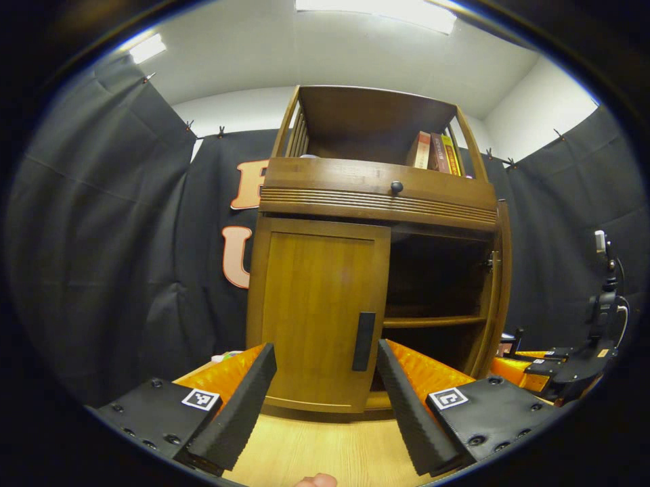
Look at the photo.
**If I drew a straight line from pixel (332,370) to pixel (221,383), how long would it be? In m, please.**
0.389 meters

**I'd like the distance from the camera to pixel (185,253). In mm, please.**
954 millimeters

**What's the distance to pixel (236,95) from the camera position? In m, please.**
1.657 meters

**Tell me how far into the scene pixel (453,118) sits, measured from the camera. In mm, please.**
656 millimeters

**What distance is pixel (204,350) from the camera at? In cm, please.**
92.3 centimeters

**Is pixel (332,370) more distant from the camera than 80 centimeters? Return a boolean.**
False

